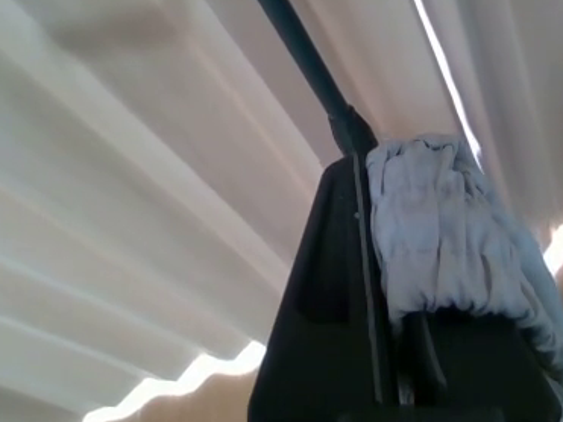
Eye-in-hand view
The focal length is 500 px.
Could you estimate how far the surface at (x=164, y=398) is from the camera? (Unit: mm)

About 1399 mm.

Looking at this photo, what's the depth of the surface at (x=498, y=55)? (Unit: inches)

About 25.3 in.

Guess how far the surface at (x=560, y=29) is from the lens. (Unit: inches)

About 24.4 in.

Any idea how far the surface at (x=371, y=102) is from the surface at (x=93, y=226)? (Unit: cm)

About 51.2 cm.

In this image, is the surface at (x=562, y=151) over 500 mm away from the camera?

Yes.

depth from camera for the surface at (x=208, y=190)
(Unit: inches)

About 32.4 in.

